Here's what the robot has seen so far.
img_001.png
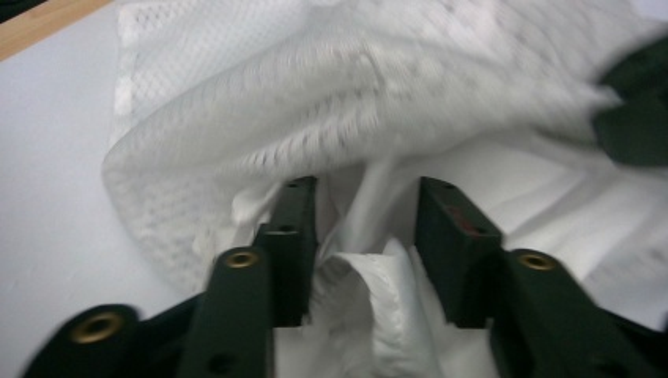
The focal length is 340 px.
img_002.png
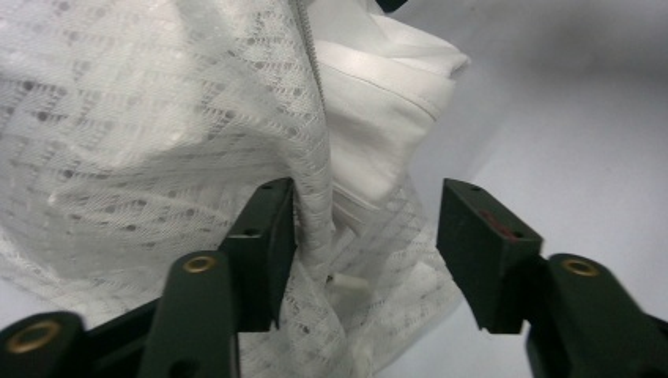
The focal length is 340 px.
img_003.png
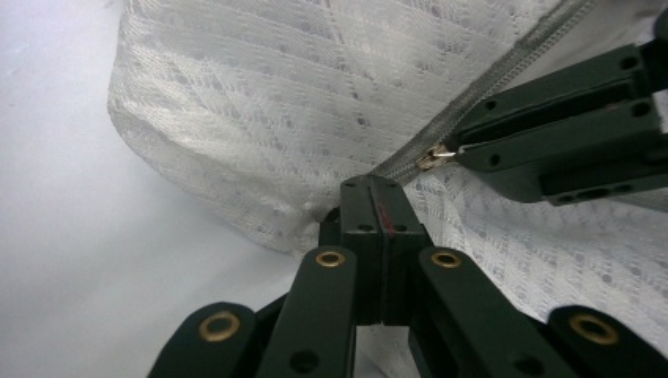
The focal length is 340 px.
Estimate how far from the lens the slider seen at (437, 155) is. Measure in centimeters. It's roughly 10.3 cm from the lens.
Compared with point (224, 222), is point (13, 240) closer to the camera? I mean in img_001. No.
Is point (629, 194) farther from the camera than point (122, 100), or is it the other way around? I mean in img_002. That's point (629, 194).
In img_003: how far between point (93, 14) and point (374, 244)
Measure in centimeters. approx 15.3 cm
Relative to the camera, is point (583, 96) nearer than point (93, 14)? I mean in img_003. Yes.
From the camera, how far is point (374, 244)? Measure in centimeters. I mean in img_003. Around 6.8 cm.
